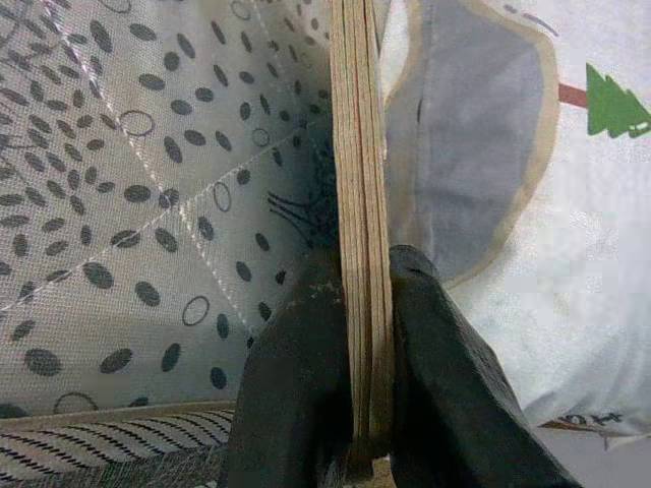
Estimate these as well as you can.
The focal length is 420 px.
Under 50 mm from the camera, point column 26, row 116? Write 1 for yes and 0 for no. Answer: 0
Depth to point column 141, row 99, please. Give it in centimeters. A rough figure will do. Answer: 13 cm.
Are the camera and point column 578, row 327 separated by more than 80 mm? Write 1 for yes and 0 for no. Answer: 1
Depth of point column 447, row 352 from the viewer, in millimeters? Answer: 62 mm.
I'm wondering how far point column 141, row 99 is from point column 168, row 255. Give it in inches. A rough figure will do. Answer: 2 in.
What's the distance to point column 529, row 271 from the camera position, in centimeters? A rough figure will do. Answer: 19 cm.
